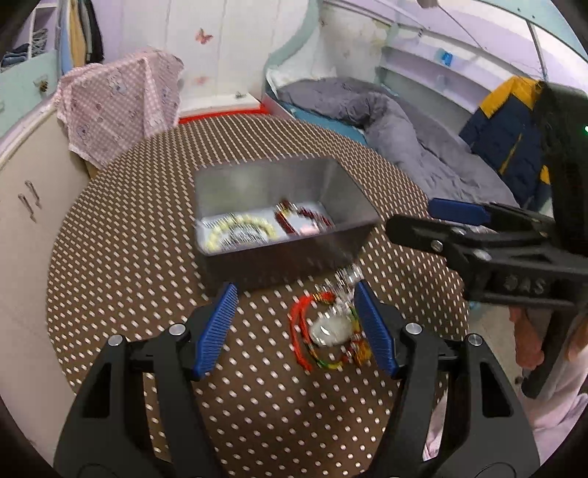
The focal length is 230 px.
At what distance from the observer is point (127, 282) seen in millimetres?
165

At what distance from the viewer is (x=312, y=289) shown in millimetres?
200

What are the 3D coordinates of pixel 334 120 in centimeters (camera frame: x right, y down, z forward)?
(22.7, -63.2, 122.2)

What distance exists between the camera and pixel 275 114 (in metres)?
1.464

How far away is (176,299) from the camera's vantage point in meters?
0.168

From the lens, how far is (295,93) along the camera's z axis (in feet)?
4.279

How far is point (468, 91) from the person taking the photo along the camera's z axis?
105.4 cm

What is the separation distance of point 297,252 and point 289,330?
2.59 inches

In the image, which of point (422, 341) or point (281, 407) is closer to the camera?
point (422, 341)

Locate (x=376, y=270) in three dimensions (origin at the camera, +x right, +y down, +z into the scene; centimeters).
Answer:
(8.5, 4.4, 22.4)

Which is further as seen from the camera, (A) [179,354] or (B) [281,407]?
(B) [281,407]

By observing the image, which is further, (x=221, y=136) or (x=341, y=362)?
(x=221, y=136)

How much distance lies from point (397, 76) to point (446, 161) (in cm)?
131.1

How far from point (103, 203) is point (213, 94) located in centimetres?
160.3

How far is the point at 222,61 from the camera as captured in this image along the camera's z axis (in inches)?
49.98

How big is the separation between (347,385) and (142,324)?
0.174m

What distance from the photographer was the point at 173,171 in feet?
0.917
